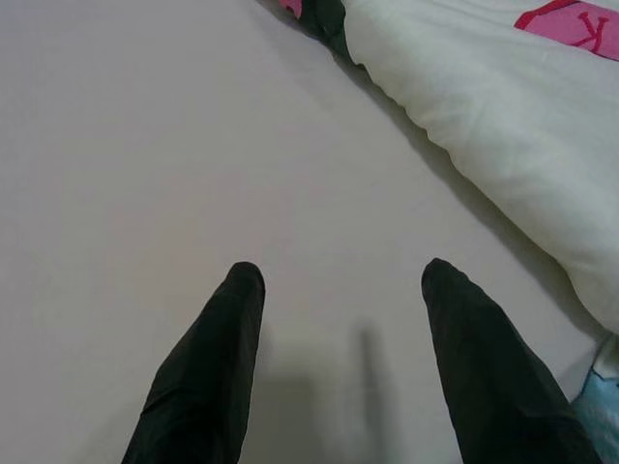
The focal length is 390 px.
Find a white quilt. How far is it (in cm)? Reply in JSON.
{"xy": [520, 105], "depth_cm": 21.2}
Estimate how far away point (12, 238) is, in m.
0.233
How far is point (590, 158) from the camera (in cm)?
19.5
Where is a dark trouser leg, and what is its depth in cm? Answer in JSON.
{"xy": [480, 345], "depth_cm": 7.2}
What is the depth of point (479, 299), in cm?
8.2
